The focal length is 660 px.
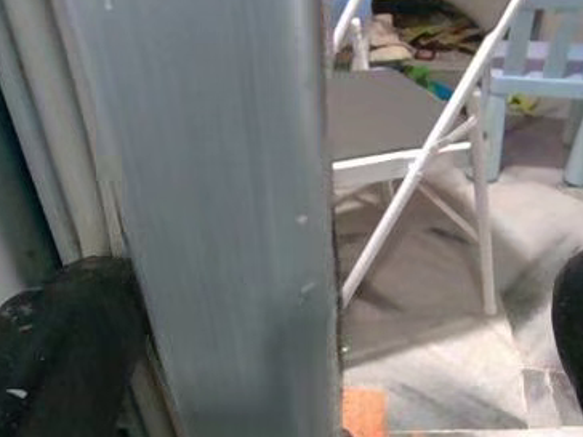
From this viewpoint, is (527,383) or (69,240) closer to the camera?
(69,240)

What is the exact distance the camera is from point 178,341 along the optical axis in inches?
3.80

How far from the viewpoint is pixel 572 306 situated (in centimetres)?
9.4

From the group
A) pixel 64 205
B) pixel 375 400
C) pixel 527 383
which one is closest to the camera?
pixel 64 205

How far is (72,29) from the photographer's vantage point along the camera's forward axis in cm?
7.2

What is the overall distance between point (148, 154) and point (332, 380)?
0.051 meters

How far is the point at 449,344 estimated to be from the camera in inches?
45.13

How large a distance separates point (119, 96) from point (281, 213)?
2.5cm

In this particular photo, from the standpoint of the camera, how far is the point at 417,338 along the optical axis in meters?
1.159

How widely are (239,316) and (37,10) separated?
0.156 feet

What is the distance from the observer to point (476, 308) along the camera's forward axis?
122.6 centimetres

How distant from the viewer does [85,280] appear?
0.084 metres

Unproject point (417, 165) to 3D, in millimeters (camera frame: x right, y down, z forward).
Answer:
(186, -77, 957)

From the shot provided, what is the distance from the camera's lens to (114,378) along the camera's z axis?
88 millimetres

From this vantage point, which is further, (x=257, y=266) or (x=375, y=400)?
(x=375, y=400)

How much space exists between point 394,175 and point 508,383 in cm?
41.5

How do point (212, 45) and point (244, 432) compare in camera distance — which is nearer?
point (212, 45)

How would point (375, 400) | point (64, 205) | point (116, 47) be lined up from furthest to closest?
point (375, 400) → point (64, 205) → point (116, 47)

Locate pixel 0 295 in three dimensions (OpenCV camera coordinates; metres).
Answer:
(-0.045, 0.012, 0.101)

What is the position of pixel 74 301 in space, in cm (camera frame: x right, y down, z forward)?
(-2.7, 1.0, 7.9)

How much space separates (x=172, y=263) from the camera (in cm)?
8.9

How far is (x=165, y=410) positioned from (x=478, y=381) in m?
1.046
